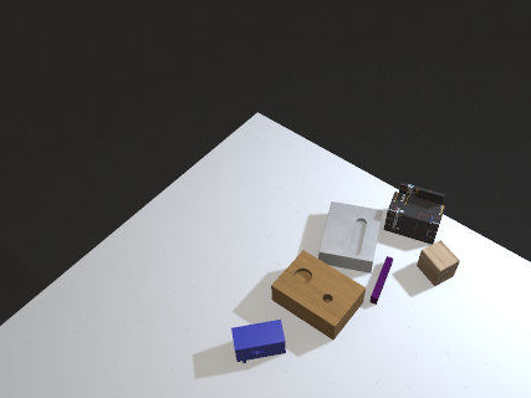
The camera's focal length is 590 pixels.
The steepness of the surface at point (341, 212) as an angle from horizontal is 0 deg.
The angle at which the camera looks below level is 50 deg.
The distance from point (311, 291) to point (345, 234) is 14.4 cm.
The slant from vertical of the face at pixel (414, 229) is 0 deg.
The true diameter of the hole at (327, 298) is 1.7 cm.
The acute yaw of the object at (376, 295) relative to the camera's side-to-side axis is 66 deg.
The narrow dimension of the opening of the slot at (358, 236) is 2.0 cm.
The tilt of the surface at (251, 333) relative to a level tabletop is 0 deg.
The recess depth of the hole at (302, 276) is 0.9 cm.
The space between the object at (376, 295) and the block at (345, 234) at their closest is 1.7 cm.
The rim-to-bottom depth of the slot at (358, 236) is 0.8 cm.
